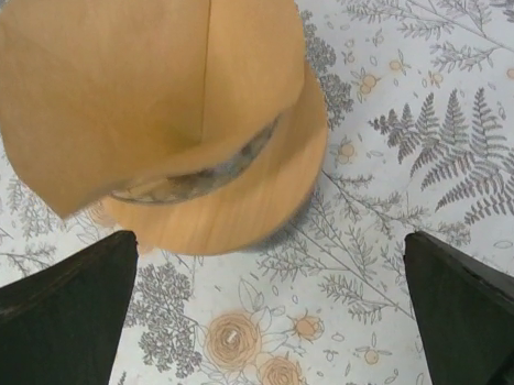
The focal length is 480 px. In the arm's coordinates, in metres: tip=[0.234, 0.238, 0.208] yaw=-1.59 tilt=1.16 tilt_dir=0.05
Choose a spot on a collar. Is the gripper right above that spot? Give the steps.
Collar: pixel (263, 206)
Spot straight below the gripper: (315, 286)
Gap right in the image: about -0.013 m
Gap up in the image: about 0.026 m
Image right, in the arm's axes = (cos(yaw), sin(yaw)) = (cos(-1.59), sin(-1.59)) = (-0.019, -1.000)
Image up, in the arm's axes = (-sin(yaw), cos(yaw)) = (1.000, -0.019)
Move = gap right * image right + gap up * image up = -0.013 * (-0.019, -1.000) + 0.026 * (1.000, -0.019) = (0.026, 0.013) m
Target = tip + move = (0.234, 0.238) + (0.026, 0.013) = (0.260, 0.251) m
Distance to move = sqrt(0.026^2 + 0.013^2) = 0.029 m
Lined up (within 0.02 m)? 0.029 >= 0.02, so no
